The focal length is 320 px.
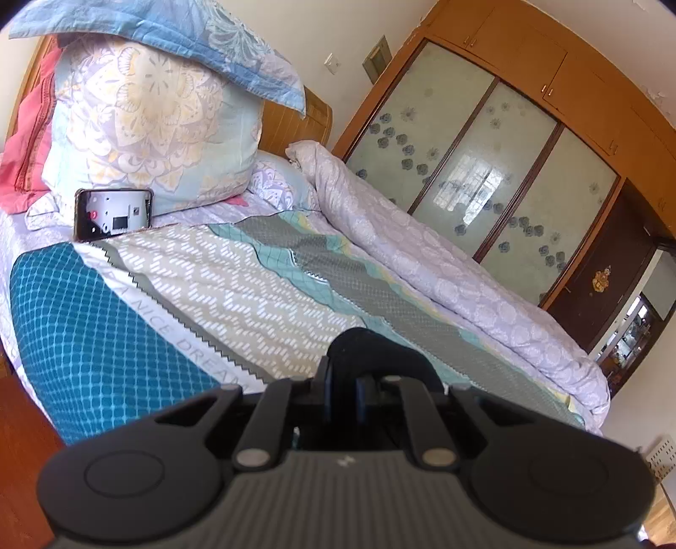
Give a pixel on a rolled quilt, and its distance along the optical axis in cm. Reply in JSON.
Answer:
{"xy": [444, 278], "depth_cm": 107.7}

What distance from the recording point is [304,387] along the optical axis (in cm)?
10.0

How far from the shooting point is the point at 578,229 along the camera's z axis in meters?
1.881

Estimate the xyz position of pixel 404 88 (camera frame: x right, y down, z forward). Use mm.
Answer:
(440, -1515, 1974)

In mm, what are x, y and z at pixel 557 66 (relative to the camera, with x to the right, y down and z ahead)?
(1597, -1693, 1499)

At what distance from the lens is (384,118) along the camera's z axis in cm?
208.7

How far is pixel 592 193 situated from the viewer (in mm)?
1769

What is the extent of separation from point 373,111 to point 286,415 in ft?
7.951

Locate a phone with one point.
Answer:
[113,214]

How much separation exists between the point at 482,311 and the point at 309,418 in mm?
1088

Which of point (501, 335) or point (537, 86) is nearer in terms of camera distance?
point (501, 335)

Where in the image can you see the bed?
(237, 291)

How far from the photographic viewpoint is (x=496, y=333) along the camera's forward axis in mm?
1041

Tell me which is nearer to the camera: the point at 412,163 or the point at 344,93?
the point at 344,93

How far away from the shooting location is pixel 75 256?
11.46 inches

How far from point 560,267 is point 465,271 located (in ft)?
4.657

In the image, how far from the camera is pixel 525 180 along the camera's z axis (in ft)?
6.281

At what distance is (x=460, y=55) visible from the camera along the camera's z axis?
175.9cm

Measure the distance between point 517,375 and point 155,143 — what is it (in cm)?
104.7

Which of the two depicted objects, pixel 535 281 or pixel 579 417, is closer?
pixel 579 417
